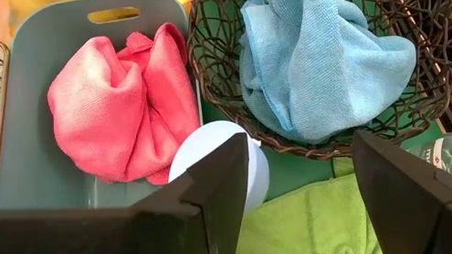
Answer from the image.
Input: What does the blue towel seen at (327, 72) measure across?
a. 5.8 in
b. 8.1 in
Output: b
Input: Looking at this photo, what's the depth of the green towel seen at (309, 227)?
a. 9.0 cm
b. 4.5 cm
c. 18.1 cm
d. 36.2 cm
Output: d
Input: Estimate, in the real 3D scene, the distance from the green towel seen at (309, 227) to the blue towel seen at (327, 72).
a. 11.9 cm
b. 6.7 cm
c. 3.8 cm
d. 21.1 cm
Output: d
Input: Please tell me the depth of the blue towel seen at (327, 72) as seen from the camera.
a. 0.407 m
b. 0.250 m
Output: b
